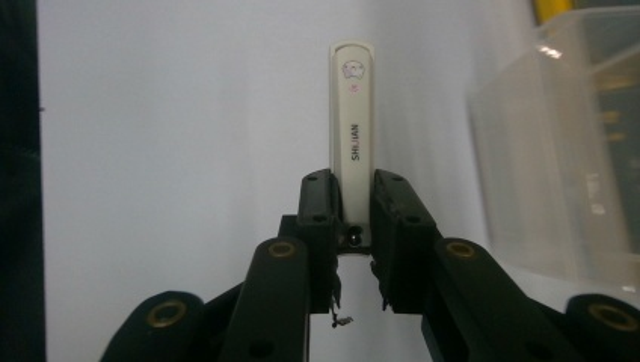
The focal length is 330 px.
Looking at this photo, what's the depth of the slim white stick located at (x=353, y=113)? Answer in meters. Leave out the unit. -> 0.091
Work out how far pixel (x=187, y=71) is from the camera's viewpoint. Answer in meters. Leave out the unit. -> 0.216
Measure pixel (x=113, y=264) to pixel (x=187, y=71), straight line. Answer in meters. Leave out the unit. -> 0.130
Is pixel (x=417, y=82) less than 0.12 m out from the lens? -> No.
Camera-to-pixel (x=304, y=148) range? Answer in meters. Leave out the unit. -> 0.218
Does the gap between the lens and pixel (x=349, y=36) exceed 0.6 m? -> No.
